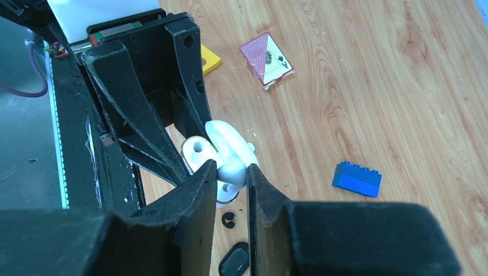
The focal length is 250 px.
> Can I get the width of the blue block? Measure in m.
0.042 metres.
